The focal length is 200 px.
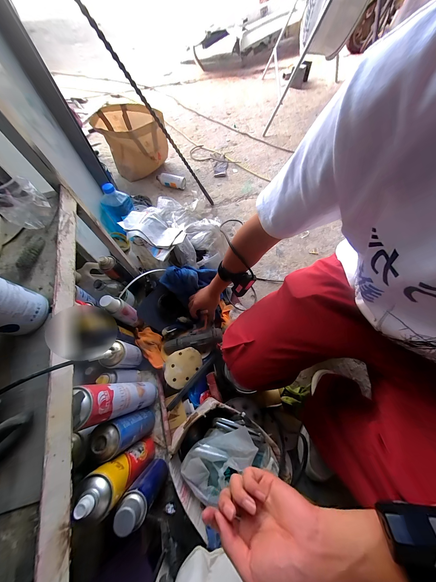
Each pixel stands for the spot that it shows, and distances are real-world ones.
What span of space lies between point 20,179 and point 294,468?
91.4 cm

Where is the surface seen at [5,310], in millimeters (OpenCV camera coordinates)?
(-243, 22, 228)

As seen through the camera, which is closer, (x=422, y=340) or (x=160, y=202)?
(x=422, y=340)

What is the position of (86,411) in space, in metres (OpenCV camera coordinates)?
(-0.205, 0.188, 0.313)

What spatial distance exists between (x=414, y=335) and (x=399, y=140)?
221 millimetres

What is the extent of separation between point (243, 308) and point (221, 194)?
0.707 m

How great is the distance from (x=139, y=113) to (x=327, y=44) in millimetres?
1128

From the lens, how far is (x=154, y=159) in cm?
107.7

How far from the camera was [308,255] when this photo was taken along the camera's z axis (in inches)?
34.95

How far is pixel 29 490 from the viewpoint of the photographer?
0.203m

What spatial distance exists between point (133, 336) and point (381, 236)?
627 millimetres

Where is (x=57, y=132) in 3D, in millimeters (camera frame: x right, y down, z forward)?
(-490, -484, 594)

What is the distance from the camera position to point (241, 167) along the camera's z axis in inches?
48.33

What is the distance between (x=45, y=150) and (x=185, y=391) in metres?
0.811

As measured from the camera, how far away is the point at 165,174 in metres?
1.101

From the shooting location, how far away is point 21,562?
184 millimetres

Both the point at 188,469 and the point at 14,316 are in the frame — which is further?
the point at 188,469

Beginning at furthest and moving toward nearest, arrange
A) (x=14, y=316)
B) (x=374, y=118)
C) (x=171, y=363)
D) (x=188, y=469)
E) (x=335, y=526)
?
(x=171, y=363)
(x=188, y=469)
(x=14, y=316)
(x=335, y=526)
(x=374, y=118)

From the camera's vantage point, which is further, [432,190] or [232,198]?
[232,198]

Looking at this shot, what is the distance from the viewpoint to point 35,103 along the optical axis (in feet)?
1.779

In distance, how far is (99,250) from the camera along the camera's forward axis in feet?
2.080

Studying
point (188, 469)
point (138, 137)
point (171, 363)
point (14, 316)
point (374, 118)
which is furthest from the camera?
point (138, 137)

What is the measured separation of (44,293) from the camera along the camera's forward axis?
0.293 m
